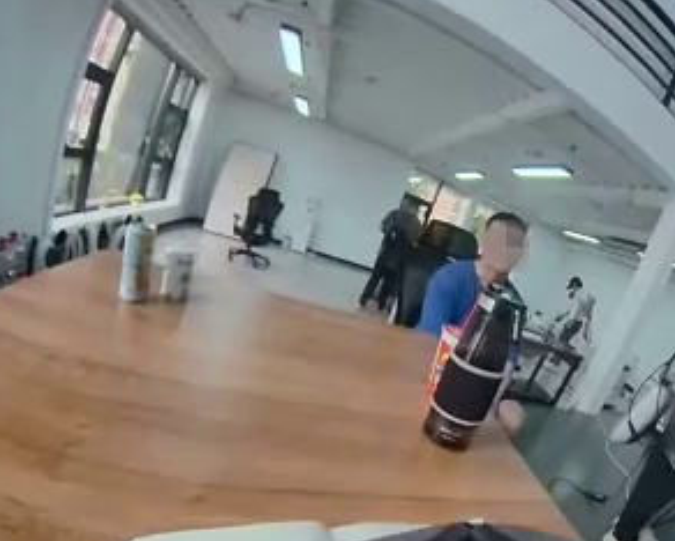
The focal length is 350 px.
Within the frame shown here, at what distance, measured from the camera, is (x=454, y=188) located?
5452mm

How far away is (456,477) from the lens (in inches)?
15.84

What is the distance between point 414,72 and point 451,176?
2.26 metres

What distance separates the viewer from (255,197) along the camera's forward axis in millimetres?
5165

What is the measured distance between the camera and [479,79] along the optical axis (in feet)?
10.19

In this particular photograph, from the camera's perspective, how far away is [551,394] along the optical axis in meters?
2.77

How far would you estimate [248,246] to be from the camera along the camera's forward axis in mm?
5525

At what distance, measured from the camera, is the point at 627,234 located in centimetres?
381.3

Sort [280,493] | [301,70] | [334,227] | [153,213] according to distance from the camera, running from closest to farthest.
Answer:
1. [280,493]
2. [301,70]
3. [153,213]
4. [334,227]

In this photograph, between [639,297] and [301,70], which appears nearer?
[639,297]

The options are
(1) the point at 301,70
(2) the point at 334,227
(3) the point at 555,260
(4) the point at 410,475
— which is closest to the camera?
(4) the point at 410,475

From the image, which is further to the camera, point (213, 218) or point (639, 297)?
point (213, 218)

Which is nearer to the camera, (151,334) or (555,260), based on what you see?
(151,334)

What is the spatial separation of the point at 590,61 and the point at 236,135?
5849 millimetres

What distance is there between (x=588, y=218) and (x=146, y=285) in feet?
17.78

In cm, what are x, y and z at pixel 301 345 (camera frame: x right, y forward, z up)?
(-7.6, 72.4, -15.0)

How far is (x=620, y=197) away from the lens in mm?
3377

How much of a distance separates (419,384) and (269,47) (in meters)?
5.10

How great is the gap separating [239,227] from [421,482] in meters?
5.39

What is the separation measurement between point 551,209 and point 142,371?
545.4 cm

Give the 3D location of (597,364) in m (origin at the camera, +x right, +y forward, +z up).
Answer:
(2.431, 2.593, -0.825)

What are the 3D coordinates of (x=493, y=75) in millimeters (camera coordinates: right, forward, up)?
(1276, 2889, 1860)

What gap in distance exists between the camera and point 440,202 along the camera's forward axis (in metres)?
5.54
